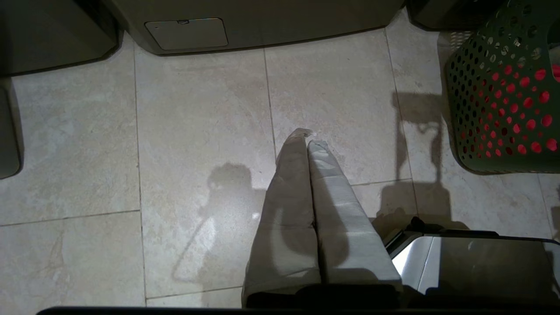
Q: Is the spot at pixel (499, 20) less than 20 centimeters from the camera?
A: no
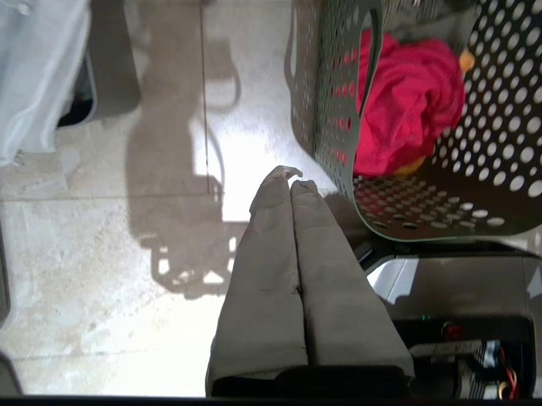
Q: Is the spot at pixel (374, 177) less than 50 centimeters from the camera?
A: no
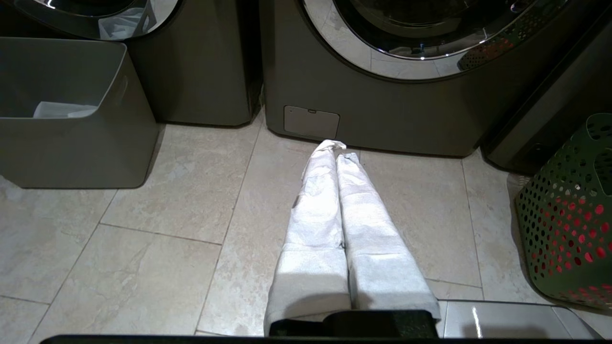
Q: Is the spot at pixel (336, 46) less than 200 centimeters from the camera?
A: yes
